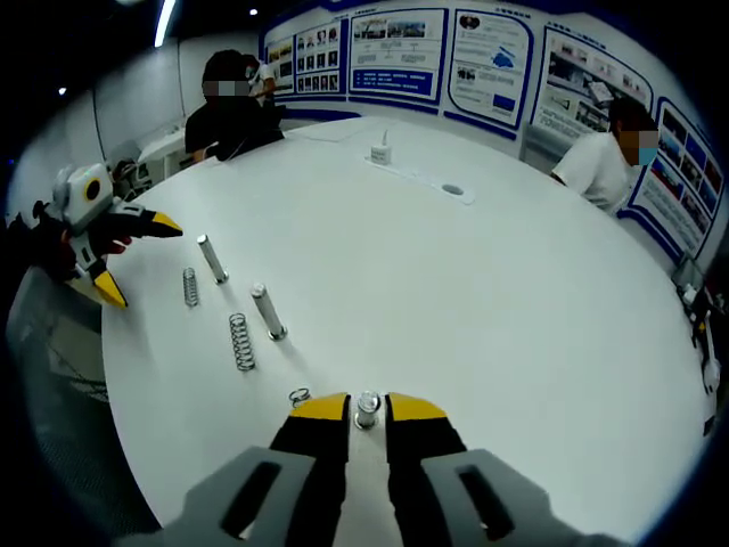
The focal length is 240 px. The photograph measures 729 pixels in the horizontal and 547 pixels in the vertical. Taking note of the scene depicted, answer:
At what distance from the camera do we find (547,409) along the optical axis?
145mm

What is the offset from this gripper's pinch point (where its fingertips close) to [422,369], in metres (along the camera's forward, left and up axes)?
(0.052, -0.038, -0.007)

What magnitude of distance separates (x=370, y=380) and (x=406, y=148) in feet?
1.924

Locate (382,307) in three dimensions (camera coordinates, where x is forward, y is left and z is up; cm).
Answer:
(21.7, -1.2, -2.2)

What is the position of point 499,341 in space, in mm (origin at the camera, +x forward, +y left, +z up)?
(195, -121, -54)

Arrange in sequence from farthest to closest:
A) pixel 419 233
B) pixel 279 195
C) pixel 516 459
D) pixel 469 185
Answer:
pixel 469 185 → pixel 279 195 → pixel 419 233 → pixel 516 459

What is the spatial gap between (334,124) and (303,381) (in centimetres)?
92.6

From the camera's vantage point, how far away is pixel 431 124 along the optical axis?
1828 millimetres

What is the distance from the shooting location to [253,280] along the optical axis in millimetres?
232

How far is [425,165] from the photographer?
0.477 metres

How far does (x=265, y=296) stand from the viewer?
15.4 cm

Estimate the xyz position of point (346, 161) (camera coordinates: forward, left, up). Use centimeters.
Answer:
(47.2, 4.7, 26.1)

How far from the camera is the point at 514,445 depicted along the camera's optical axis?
129 mm

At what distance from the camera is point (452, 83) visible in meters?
1.416

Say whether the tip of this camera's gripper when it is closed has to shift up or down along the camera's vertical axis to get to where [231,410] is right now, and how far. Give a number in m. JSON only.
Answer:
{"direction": "down", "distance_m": 0.036}

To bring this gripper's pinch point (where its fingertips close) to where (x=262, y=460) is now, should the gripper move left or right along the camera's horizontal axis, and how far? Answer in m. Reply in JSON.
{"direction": "left", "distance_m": 0.033}

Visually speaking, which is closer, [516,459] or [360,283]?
[516,459]

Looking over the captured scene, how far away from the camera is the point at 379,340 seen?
0.638ft

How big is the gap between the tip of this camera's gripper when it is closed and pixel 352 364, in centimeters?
5.6

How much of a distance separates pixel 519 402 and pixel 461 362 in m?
0.066

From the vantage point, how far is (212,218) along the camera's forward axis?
317 millimetres

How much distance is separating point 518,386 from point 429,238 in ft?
0.657

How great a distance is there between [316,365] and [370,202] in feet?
0.835

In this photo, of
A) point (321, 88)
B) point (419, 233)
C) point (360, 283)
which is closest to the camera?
point (360, 283)

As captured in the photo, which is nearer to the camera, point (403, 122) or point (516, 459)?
point (516, 459)

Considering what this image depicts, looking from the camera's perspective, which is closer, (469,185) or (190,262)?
(190,262)

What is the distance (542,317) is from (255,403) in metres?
0.289
